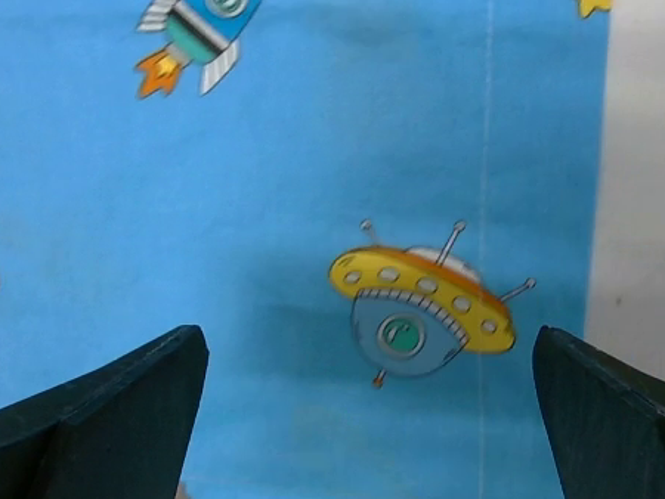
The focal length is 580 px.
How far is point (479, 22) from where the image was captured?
0.508 ft

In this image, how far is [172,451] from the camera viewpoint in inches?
5.02

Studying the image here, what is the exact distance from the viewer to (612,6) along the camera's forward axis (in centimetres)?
14.8

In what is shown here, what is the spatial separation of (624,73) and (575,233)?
4.5cm

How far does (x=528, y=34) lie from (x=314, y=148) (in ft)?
0.217

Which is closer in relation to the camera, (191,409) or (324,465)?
(191,409)

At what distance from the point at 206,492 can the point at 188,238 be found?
8.8cm

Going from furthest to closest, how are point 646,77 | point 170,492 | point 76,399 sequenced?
1. point 646,77
2. point 170,492
3. point 76,399

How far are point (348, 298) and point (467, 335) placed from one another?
3.7cm

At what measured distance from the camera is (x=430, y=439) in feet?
0.587

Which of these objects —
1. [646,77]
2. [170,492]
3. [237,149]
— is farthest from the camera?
[237,149]

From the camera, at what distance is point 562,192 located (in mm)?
158

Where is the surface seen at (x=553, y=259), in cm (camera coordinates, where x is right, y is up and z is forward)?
(6.3, -0.3, 16.2)

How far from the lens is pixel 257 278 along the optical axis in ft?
0.592

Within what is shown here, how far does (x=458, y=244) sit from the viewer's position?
0.167m

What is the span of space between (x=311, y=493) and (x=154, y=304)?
80 mm

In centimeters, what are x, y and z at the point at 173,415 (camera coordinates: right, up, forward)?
(-3.5, -3.6, 12.9)

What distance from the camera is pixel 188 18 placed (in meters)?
0.170

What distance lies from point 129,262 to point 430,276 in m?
0.095

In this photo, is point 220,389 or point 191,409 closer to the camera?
point 191,409

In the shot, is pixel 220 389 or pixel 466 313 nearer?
pixel 466 313

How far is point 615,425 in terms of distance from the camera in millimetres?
95

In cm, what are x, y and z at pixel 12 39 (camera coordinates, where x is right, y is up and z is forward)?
(-9.7, 6.4, 18.2)
